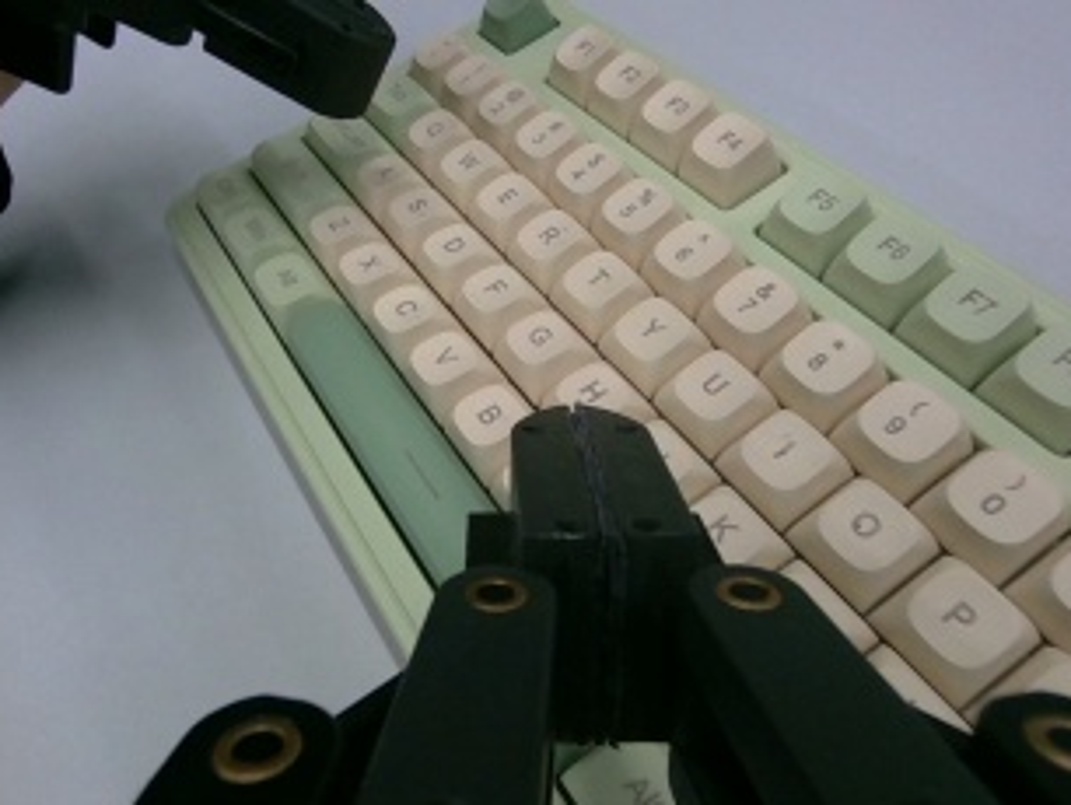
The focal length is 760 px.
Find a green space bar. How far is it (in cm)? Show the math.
Location: (428, 488)
Endpoints: (350, 454), (421, 408)
Size in the image = √((421 - 350)² + (454 - 408)²) = 85 px
True size ≈ 1.8 cm
Depth = focal length × true size / size in the image = 760 × 1.8 / 85 = 16.1 cm
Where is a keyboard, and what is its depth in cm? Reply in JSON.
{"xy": [561, 236], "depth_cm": 17.8}
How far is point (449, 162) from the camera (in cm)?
20.2
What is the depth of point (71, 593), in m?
0.183
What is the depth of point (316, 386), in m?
0.174
